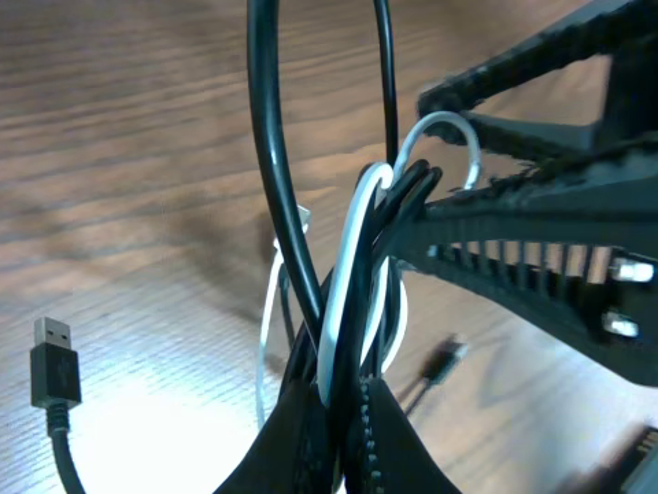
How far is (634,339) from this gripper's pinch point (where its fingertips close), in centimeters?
7.1

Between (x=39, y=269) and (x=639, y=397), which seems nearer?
(x=39, y=269)

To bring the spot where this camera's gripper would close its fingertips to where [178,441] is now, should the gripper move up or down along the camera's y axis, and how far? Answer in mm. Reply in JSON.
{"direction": "down", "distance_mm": 79}

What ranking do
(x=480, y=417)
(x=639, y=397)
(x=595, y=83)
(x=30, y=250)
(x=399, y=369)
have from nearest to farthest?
1. (x=30, y=250)
2. (x=399, y=369)
3. (x=480, y=417)
4. (x=595, y=83)
5. (x=639, y=397)

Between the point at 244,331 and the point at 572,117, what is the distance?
1.244 feet

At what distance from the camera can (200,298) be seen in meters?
0.265

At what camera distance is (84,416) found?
0.236 m

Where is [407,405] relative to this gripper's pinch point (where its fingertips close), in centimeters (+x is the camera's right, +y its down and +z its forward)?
(5.9, 8.7, 24.3)

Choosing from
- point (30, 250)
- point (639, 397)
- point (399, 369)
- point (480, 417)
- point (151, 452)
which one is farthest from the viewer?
point (639, 397)

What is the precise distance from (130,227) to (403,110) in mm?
210

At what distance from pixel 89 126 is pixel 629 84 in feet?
0.798

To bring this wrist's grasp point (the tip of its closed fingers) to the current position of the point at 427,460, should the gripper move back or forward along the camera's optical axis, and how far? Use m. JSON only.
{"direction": "back", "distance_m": 0.032}

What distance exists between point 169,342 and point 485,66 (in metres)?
0.214

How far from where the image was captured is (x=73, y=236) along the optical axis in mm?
234

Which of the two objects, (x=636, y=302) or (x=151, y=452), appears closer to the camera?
(x=636, y=302)

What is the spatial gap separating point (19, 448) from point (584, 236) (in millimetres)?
266

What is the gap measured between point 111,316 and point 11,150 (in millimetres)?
96

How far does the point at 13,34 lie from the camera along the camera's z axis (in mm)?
222

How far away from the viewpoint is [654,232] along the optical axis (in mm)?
78

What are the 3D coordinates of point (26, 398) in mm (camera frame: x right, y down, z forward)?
(-152, 76, 224)

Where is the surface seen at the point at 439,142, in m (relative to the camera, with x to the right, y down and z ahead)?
(0.088, -0.083, 0.352)

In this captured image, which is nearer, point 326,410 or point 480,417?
point 326,410

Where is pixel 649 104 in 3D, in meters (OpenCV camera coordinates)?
(0.100, -0.044, 0.135)

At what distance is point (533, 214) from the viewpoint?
94 millimetres

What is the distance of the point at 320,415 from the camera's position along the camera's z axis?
3.32 inches

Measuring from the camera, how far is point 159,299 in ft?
0.834

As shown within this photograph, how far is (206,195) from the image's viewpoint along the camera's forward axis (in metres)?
0.267
